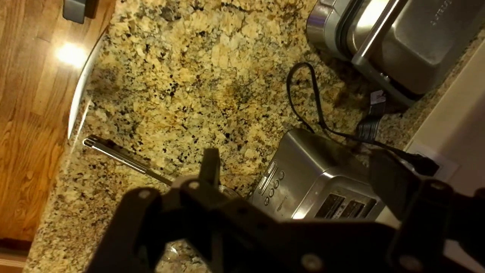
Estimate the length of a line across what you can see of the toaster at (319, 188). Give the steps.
Physical size ≈ 24.7 cm
Endpoints: (270, 161), (374, 218)
Size in the image = sqrt((374 - 270)^2 + (218 - 161)^2) = 119 px
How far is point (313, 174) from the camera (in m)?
0.520
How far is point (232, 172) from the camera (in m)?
0.679
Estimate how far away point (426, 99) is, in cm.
61.5
